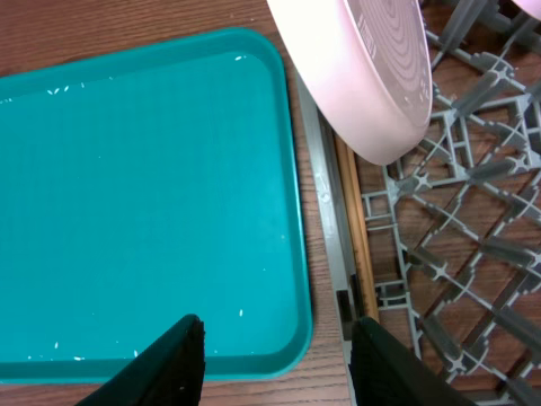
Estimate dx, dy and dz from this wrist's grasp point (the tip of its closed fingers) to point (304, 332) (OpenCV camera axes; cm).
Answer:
(2.7, 7.2, 20.7)

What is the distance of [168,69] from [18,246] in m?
0.24

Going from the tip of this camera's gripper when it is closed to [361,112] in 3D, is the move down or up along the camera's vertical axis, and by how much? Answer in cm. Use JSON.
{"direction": "up", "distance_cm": 7.3}

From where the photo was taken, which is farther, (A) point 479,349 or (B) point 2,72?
(B) point 2,72

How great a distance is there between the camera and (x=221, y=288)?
1.078 feet

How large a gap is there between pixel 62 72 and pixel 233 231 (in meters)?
0.23

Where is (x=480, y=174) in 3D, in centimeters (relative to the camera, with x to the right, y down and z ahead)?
(14.7, -2.0, 25.3)

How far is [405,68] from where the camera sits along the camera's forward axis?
183 mm

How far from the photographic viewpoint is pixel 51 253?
36.8 cm

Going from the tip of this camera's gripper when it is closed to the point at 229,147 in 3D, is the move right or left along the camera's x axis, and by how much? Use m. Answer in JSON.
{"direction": "left", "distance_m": 0.038}

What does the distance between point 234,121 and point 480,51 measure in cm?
20.8

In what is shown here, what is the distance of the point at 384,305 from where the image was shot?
0.934 feet

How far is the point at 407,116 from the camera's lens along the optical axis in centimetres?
17.2

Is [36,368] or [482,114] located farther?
[36,368]

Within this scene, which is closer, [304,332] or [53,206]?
[304,332]

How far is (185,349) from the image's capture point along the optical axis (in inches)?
3.12

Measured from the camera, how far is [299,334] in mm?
308

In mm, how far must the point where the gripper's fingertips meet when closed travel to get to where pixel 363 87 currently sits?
102

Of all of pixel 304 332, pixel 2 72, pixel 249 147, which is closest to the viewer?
pixel 304 332

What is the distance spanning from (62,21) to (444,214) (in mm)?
408

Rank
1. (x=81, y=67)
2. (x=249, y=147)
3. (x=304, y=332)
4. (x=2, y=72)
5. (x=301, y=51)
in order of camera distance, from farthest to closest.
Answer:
(x=2, y=72) → (x=81, y=67) → (x=249, y=147) → (x=304, y=332) → (x=301, y=51)

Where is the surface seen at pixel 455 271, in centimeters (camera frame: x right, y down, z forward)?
(14.7, 5.4, 28.7)

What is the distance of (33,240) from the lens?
0.37 meters

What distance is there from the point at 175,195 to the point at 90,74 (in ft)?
0.48

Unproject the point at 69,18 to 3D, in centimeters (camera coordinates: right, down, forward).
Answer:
(-20.5, -18.8, 37.2)

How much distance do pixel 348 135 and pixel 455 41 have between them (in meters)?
0.17

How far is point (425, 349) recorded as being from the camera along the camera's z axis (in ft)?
0.94
